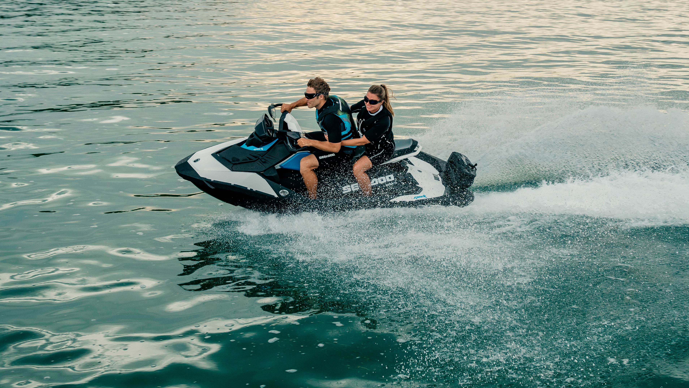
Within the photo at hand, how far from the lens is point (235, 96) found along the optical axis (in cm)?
1351

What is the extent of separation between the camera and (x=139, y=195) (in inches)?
300

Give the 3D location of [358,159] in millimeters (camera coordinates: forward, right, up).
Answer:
(6692, 172, 406)

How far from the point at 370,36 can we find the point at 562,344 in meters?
20.8

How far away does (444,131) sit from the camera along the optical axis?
10262mm

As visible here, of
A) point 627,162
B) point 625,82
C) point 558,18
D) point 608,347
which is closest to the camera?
point 608,347

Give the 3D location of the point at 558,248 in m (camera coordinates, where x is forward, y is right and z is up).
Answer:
(5.76, 2.19, -0.55)

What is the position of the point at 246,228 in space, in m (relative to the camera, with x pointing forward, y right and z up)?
(6.46, -1.12, -0.39)

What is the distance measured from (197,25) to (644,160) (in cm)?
2193

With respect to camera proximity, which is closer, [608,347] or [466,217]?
[608,347]

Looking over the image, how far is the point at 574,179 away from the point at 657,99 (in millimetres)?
6771

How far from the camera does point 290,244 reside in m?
5.99

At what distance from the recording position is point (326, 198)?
665cm

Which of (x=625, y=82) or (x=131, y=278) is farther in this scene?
(x=625, y=82)

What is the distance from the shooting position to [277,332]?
4.42 m

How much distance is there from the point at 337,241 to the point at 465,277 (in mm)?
1492

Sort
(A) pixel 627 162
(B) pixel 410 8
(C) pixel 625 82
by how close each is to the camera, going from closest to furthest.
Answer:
(A) pixel 627 162, (C) pixel 625 82, (B) pixel 410 8

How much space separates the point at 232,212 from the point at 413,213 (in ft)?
7.38

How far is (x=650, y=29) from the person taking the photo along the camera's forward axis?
24.8m

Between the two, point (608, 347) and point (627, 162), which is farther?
point (627, 162)

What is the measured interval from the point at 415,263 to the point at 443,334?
1.29 metres

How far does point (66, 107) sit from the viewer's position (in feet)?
40.4

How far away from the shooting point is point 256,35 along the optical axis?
23483mm
